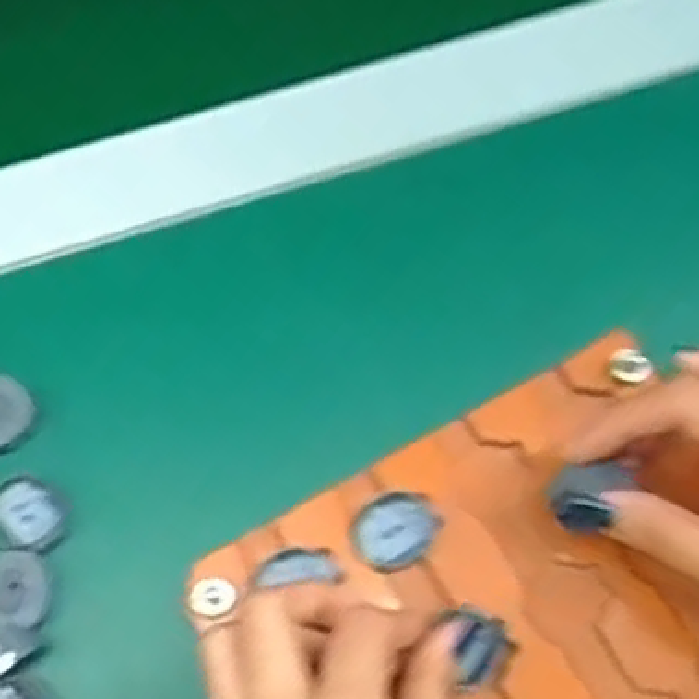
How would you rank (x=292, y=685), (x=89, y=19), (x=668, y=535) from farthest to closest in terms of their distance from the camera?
(x=89, y=19)
(x=668, y=535)
(x=292, y=685)

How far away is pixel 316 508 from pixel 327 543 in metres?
0.013

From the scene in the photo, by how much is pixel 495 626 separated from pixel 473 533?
0.033 metres

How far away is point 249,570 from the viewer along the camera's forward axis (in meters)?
0.396

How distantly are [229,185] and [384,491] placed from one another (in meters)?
0.157

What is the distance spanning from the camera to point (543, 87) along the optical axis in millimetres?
522

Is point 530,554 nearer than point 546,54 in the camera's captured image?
Yes

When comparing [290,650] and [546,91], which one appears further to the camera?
[546,91]

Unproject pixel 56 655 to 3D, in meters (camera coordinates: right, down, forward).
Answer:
(-0.101, 0.106, 0.391)

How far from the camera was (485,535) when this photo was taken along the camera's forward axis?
1.337 ft

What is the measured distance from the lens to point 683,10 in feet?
1.661

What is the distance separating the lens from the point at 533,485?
1.358 ft

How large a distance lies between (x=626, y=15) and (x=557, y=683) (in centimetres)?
27.5

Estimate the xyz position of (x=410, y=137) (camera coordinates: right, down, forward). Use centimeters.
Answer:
(2.6, -9.0, 51.4)

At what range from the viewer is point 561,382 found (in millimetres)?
430

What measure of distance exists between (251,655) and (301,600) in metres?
0.027

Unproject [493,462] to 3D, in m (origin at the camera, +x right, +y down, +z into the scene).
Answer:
(0.051, 0.040, 0.416)

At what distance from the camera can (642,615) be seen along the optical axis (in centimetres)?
40.2

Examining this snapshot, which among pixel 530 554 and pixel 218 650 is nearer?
pixel 218 650

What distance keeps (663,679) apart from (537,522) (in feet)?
0.219

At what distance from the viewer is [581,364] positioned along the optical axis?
0.431 m

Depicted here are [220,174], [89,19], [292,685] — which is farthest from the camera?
[89,19]

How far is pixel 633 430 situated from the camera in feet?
1.203
